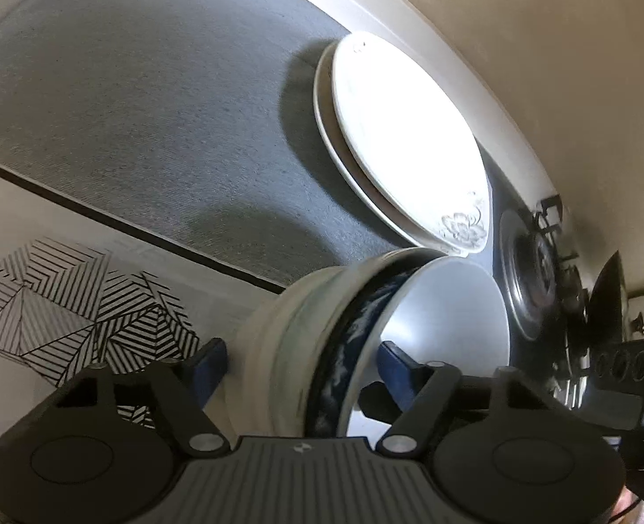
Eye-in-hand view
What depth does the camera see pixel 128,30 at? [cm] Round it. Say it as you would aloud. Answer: Sixteen centimetres.
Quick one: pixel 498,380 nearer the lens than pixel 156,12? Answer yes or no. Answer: Yes.
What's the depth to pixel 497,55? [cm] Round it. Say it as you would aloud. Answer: Thirty-nine centimetres.
